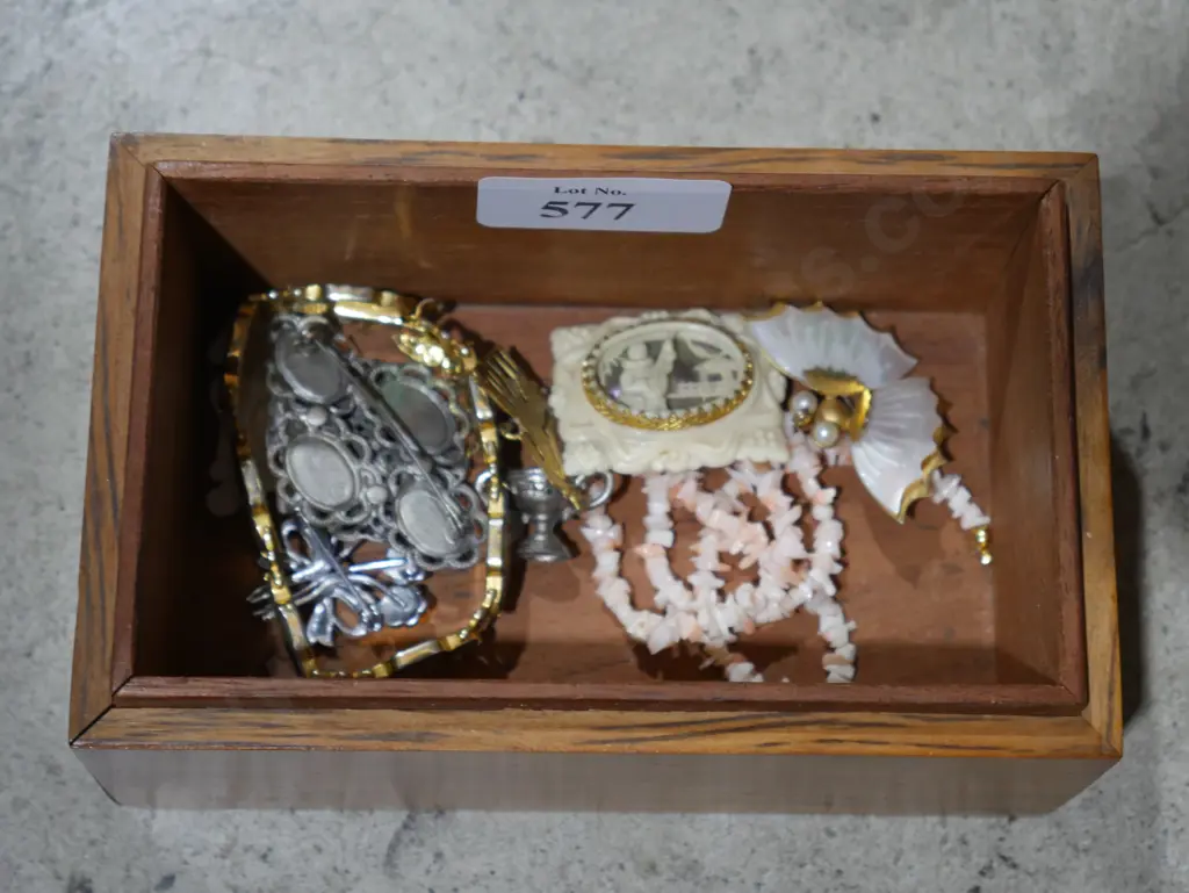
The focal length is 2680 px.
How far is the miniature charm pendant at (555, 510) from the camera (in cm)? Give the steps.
Endpoints: (507, 486), (615, 486)
Physical span ≈ 2.0 cm
Apparent span = 615 - 507 = 108 px
Depth = focal length · physical span / apparent span = 2680 · 2.0 / 108 = 49.6 cm
